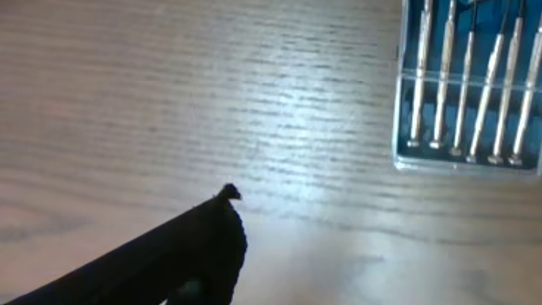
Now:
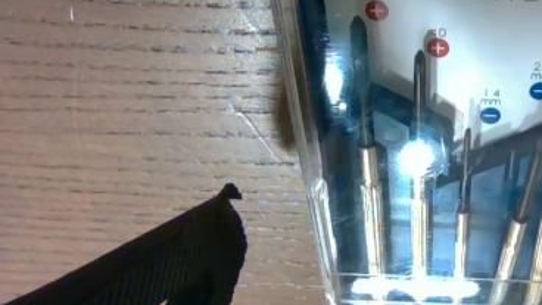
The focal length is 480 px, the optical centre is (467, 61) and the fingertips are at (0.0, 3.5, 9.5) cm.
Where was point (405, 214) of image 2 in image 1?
[443, 31]
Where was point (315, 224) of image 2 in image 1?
[400, 30]
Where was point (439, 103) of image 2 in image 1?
out of view
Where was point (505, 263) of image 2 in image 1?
[494, 57]
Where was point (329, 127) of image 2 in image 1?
out of view
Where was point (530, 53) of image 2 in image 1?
out of view
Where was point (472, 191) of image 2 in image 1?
[477, 19]
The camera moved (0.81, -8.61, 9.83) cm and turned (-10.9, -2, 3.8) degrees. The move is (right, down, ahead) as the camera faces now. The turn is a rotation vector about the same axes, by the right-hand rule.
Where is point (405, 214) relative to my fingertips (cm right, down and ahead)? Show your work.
In image 1: (443, 31)
Lens distortion: small
Without the rotation = (443, 31) rotated by (10.9, 2, -3.8) degrees = (454, -62)
Shift in y = -62 - 214 = -276 px
Pixels from centre = -62 - 61 = -123 px
Depth = (focal length * move down - pixels from centre * move ahead) / shift = (480 * (-8.61) - (-123) * 9.83) / (-276) = (-4132.8 - (-1209.09)) / (-276) = -2923.71 / (-276) = 10.6 cm
Right of the camera = (x - centre x) * depth / focal length = (405 - 467) * 10.6 / 480 = -1.4 cm
Down from the camera = (y - centre y) * depth / focal length = (214 - 61) * 10.6 / 480 = 3.4 cm
From the fingertips = (right, down, depth) - fingertips = (-1.4, 3.4, 10.6) - (0.0, 3.5, 9.5) = (-1.4, -0.1, 1.1) cm
Between the fingers? maybe
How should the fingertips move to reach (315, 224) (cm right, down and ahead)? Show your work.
In image 1: (400, 30)
Lens distortion: small
Without the rotation = (400, 30) rotated by (10.9, 2, -3.8) degrees = (410, -59)
Shift in y = -59 - 224 = -283 px
Pixels from centre = -59 - 61 = -120 px
Depth = (focal length * move down - pixels from centre * move ahead) / shift = (480 * (-8.61) - (-120) * 9.83) / (-283) = (-4132.8 - (-1179.6)) / (-283) = -2953.2 / (-283) = 10.4 cm
Right of the camera = (x - centre x) * depth / focal length = (315 - 467) * 10.4 / 480 = -3.3 cm
Down from the camera = (y - centre y) * depth / focal length = (224 - 61) * 10.4 / 480 = 3.5 cm
From the fingertips = (right, down, depth) - fingertips = (-3.3, 3.5, 10.4) - (0.0, 3.5, 9.5) = (-3.3, 0.0, 0.9) cm
Between the fingers? maybe
